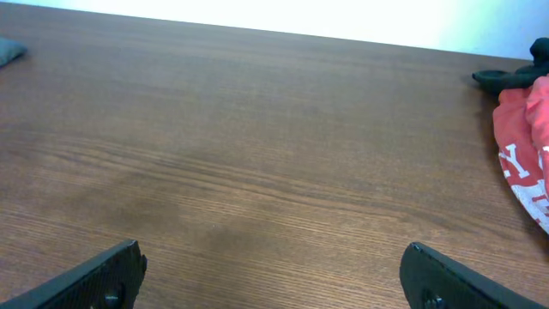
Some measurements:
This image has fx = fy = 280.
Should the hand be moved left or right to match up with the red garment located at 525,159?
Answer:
Right, no doubt.
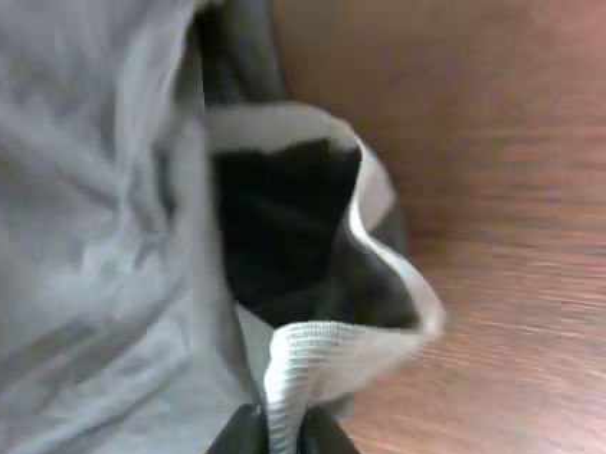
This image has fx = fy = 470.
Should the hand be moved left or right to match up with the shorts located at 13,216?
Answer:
Left, no doubt.
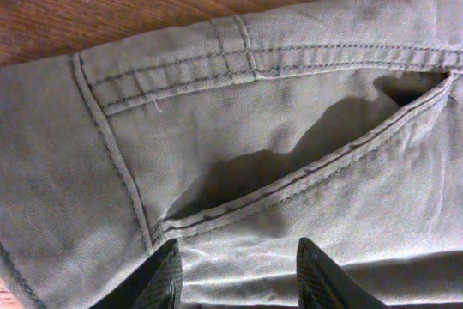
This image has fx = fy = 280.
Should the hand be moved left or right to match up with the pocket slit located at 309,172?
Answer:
Right, no doubt.
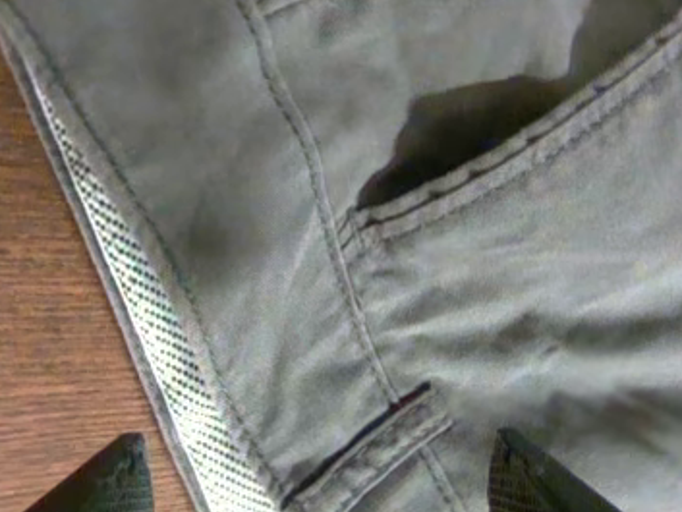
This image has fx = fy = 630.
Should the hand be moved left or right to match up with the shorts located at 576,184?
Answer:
Right, no doubt.
